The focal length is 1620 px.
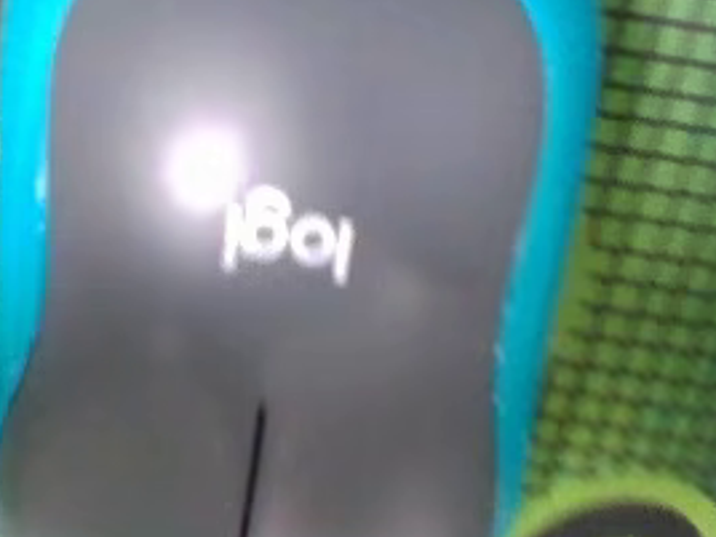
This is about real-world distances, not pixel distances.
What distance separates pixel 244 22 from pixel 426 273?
2.7 centimetres

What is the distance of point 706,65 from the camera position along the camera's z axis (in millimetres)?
170

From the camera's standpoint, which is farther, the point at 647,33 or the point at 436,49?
the point at 647,33

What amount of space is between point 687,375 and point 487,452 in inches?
1.60

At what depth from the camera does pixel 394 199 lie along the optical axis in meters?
0.138

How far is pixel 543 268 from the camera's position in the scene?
14.9cm

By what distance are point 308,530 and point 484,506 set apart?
0.70 inches

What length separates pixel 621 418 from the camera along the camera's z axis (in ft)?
0.621

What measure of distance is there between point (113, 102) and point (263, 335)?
2.4 cm

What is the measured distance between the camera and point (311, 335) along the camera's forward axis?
142mm

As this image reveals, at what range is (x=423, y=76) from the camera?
13.6cm

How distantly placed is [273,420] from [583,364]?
0.051 m

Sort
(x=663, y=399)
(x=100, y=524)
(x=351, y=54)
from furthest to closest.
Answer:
(x=663, y=399) → (x=100, y=524) → (x=351, y=54)

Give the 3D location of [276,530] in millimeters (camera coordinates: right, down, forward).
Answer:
(-8, 25, 156)

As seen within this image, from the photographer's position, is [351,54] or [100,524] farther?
[100,524]

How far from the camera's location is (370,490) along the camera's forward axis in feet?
0.505

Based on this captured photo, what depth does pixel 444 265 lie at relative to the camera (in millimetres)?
142

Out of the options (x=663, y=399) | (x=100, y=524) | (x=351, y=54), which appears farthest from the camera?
(x=663, y=399)

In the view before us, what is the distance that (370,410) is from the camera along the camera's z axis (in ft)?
0.483

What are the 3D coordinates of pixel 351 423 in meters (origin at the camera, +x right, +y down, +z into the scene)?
(-0.001, 0.014, 0.148)

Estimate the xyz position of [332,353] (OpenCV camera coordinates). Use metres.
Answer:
(-0.002, 0.008, 0.143)
